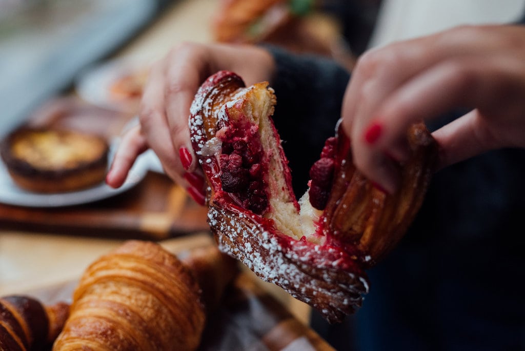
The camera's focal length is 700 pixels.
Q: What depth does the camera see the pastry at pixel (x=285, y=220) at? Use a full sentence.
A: The distance between the camera and the pastry at pixel (x=285, y=220) comes out to 31.5 cm.
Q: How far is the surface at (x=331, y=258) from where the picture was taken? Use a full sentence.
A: The range from the camera to the surface at (x=331, y=258) is 29.7 cm.
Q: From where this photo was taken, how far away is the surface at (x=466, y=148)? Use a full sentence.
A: In camera coordinates, the surface at (x=466, y=148) has a depth of 31.3 cm.
